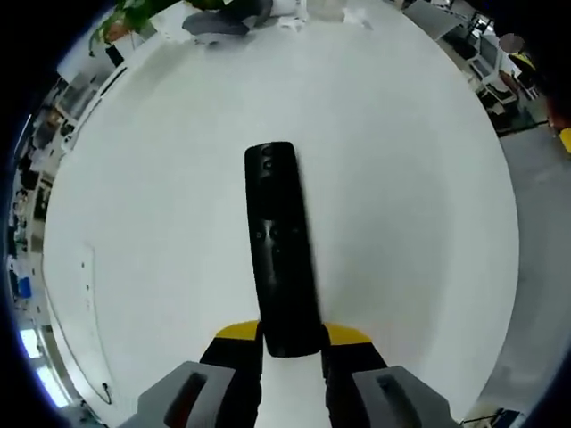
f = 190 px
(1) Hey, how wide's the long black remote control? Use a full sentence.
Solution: The physical width of the long black remote control comes out to 35 mm.
